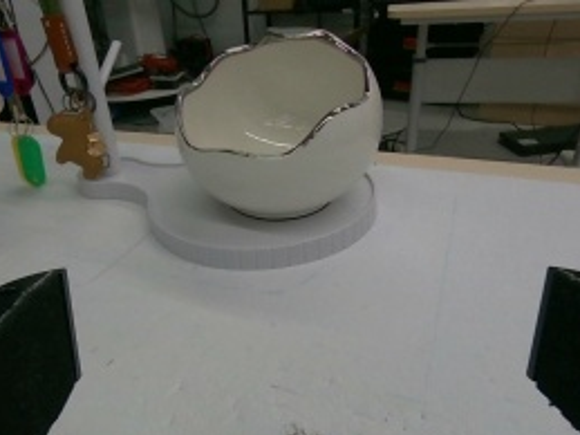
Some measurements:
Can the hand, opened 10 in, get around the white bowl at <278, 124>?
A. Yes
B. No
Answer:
A
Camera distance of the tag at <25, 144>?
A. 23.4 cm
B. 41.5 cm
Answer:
B
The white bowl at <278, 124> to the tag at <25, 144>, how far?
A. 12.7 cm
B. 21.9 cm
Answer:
B
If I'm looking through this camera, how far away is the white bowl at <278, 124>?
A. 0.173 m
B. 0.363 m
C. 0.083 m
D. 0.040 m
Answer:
B
